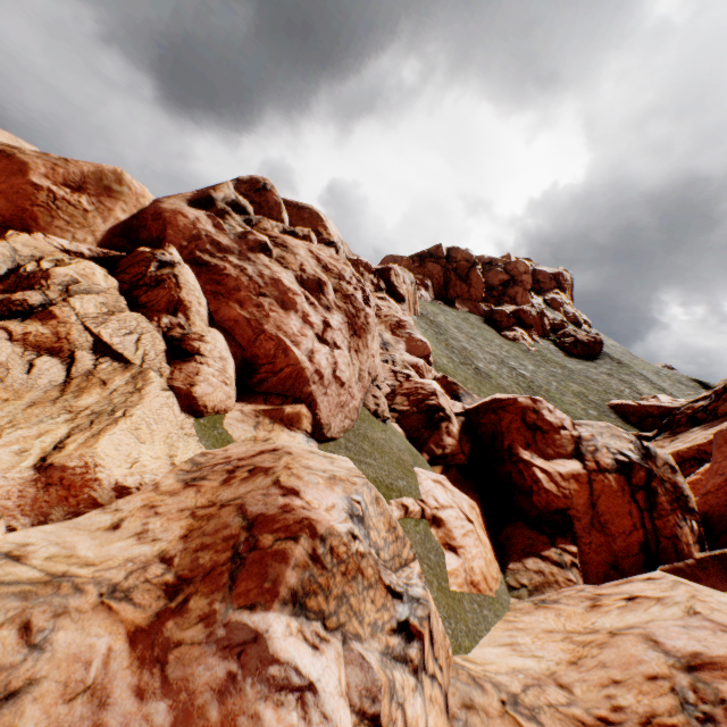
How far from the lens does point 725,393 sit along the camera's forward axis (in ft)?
96.9

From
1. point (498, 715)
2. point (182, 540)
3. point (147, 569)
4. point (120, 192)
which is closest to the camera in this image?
point (147, 569)

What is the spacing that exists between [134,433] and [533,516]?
12271mm

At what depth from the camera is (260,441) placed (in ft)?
26.7

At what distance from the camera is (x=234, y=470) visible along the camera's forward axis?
6.01 m

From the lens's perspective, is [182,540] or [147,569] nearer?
[147,569]

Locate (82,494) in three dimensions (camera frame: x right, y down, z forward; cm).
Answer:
(-400, 187, 517)

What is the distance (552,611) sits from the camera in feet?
29.2

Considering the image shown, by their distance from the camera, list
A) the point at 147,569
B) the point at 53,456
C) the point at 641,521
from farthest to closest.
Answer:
the point at 641,521, the point at 53,456, the point at 147,569

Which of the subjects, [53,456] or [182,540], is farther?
[53,456]

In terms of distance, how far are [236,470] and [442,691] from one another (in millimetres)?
4169

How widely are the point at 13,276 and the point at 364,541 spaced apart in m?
8.10

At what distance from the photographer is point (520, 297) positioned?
72.2 meters

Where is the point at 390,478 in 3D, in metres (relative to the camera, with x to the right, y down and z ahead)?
(0.77, 3.31, 10.43)

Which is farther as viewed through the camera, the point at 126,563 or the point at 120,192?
the point at 120,192

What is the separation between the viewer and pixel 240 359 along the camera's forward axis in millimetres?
9859

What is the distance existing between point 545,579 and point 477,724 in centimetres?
602

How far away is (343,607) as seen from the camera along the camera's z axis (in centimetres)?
395

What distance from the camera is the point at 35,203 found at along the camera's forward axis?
885 centimetres

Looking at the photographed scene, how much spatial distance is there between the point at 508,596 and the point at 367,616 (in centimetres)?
808

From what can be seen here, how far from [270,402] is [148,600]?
18.7 feet

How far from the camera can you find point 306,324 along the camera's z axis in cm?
1105

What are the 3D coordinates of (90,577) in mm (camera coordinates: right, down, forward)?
(-3021, 2368, 4020)
